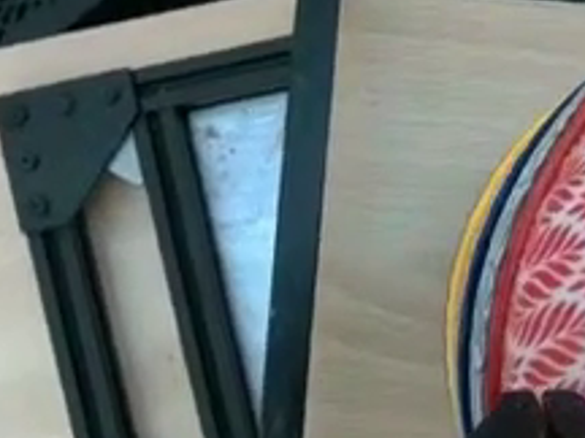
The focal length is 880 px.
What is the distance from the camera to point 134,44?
424 mm

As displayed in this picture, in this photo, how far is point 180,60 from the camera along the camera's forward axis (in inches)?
16.01

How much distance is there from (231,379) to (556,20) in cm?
22.6

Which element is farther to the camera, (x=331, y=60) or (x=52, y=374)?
(x=52, y=374)

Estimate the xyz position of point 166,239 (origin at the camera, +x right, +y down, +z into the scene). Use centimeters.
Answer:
(-5.3, 1.0, 40.3)

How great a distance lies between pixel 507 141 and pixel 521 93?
1.5 cm

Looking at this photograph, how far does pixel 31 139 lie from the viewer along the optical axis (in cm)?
40.7

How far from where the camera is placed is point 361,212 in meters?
0.255

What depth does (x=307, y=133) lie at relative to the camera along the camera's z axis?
0.224 m

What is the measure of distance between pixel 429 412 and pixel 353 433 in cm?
2.3

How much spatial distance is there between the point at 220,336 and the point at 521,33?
0.209m

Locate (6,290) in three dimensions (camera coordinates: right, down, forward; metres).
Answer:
(-0.128, 0.034, 0.431)

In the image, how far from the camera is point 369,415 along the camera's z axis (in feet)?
0.827

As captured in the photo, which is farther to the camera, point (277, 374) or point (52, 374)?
point (52, 374)

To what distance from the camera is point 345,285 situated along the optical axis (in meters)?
0.254

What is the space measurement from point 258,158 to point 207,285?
62 millimetres

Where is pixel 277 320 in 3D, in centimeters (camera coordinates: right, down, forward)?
(-0.3, 2.6, 22.5)

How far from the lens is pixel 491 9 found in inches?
10.02

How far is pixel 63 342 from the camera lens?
1.334 ft

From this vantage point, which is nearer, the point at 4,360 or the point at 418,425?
the point at 418,425

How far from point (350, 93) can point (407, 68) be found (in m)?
0.018
